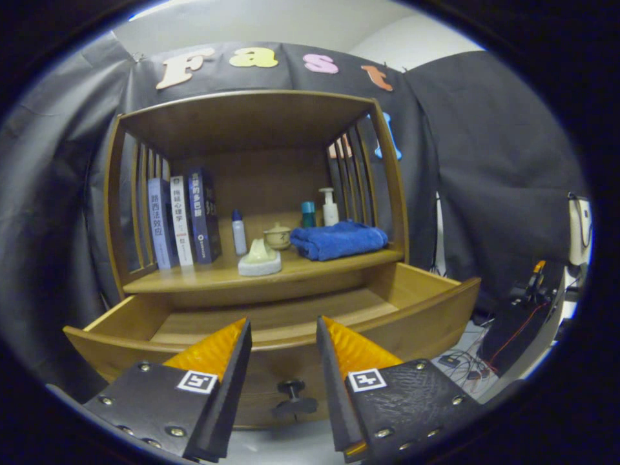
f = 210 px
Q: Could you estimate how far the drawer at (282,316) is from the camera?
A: ~40 cm
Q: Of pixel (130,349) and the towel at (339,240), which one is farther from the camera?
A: the towel at (339,240)
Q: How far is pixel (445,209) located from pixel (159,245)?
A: ~132 cm
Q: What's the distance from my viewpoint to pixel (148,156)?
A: ~40 cm
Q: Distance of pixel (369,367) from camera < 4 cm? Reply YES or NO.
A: NO
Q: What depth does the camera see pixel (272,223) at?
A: ~68 cm
